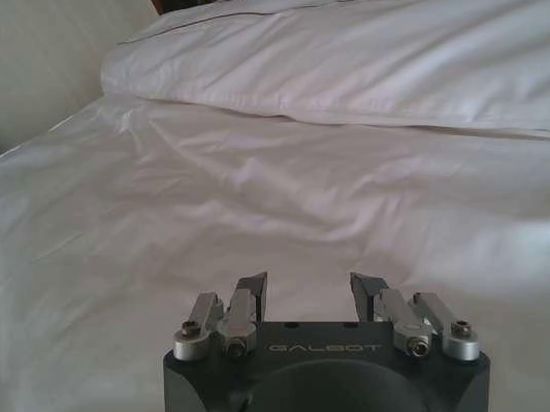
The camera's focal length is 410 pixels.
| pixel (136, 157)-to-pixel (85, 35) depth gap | 86.0 inches |
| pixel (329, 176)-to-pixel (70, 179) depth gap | 10.3 inches |
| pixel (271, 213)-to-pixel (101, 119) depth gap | 22.6 inches |
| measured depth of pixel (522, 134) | 13.0 inches |
